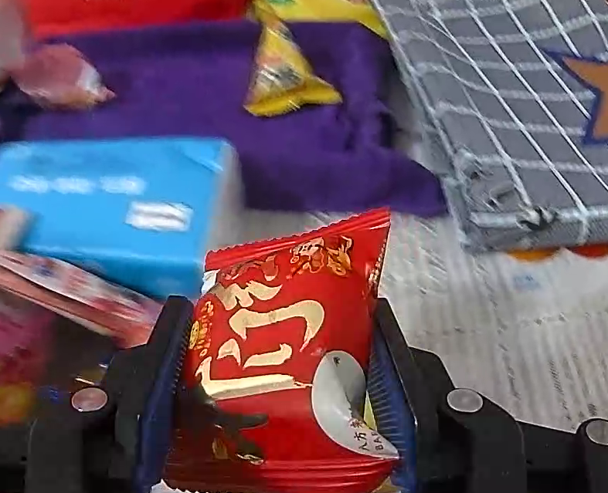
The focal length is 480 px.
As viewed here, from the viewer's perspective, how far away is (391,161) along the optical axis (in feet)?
0.891

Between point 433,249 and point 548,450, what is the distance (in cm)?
20.1

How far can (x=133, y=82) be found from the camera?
1.305 ft

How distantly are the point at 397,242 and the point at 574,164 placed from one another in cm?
13.5

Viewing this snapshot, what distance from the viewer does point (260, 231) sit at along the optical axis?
283mm

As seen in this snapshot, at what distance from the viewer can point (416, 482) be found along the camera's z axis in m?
0.069

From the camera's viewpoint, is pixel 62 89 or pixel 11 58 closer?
pixel 62 89

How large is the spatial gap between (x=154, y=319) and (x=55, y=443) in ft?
0.453

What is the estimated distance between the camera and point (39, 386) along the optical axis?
183 mm

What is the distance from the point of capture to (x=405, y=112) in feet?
1.180

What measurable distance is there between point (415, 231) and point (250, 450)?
8.28 inches

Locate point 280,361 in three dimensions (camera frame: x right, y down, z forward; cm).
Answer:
(-0.5, 2.3, 9.2)

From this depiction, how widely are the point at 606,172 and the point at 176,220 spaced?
10.92 inches

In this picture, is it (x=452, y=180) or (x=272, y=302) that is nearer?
(x=272, y=302)

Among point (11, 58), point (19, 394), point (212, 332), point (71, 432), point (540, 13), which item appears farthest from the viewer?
point (11, 58)

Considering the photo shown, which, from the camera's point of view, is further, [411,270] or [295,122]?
[295,122]

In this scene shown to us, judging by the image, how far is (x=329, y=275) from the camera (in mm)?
105

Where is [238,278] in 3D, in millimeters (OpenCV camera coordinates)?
(-15, 8, 112)

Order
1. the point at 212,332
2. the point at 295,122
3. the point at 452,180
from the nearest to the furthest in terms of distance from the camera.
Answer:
1. the point at 212,332
2. the point at 452,180
3. the point at 295,122

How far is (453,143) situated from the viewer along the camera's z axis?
0.266 metres

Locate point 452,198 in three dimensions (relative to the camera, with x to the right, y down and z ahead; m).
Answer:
(0.091, -0.028, 0.281)

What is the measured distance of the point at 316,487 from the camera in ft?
0.282

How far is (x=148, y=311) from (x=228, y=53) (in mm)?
297
